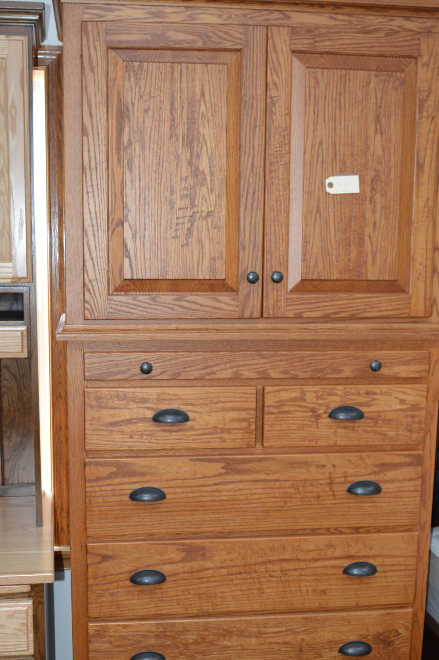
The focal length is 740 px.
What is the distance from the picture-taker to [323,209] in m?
1.84

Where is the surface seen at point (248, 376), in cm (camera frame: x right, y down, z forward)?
(7, 12, 183)

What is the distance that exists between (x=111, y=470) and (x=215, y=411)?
296 millimetres

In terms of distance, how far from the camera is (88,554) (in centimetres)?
180

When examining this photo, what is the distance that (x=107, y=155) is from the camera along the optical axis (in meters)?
1.75

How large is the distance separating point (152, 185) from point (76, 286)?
300mm

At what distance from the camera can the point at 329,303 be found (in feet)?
6.11

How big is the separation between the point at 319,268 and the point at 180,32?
636 millimetres

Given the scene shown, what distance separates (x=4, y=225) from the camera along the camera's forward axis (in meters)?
1.92

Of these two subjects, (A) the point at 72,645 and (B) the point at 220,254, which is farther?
(A) the point at 72,645

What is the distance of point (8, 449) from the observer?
227cm

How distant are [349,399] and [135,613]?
0.77 metres

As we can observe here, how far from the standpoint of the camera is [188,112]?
1.77m

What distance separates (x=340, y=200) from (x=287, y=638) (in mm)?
1135

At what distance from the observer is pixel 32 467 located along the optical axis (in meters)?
2.30

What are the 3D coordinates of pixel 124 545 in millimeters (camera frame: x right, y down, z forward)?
(-238, 540, 1809)

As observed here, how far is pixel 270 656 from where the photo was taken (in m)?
1.90

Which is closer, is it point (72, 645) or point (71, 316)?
point (71, 316)

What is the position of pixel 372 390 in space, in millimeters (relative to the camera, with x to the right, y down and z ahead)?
(386, 155, 1885)

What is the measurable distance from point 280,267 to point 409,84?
540 millimetres

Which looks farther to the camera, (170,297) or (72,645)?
(72,645)
